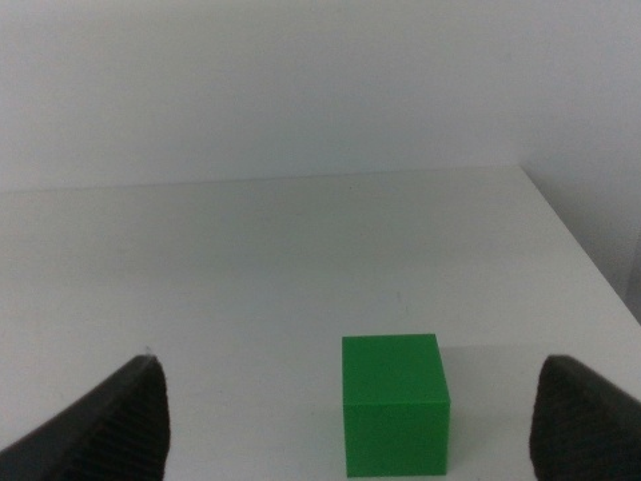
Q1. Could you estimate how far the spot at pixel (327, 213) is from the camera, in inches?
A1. Somewhere near 22.8 in.

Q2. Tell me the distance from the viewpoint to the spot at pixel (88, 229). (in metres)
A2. Depth: 0.565 m.

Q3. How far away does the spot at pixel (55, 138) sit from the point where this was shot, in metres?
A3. The spot at pixel (55, 138) sits about 0.627 m away.

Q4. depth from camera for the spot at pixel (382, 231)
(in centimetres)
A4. Maybe 54.3 cm.

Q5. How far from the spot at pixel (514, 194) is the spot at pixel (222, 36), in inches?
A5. It comes to 12.8 in.

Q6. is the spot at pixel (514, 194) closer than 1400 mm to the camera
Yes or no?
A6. yes

